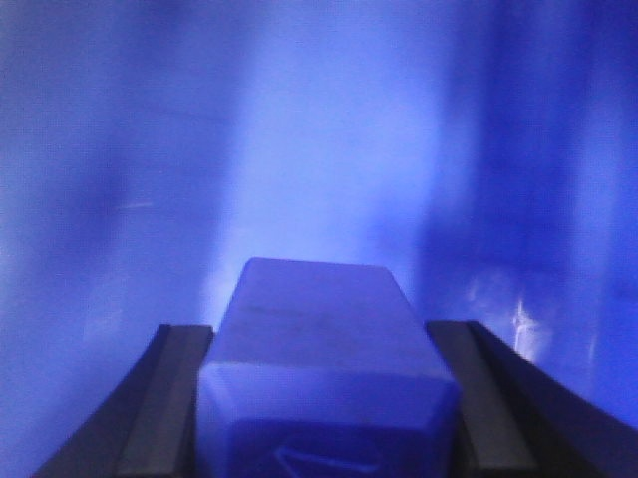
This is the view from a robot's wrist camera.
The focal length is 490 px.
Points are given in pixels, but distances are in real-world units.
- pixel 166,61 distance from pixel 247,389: 241 mm
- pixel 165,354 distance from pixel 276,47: 226 mm
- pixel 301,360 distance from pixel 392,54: 247 mm
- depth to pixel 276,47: 282 mm
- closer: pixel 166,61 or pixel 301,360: pixel 301,360
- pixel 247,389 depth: 75 mm
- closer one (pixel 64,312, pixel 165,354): pixel 165,354
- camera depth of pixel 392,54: 289 mm
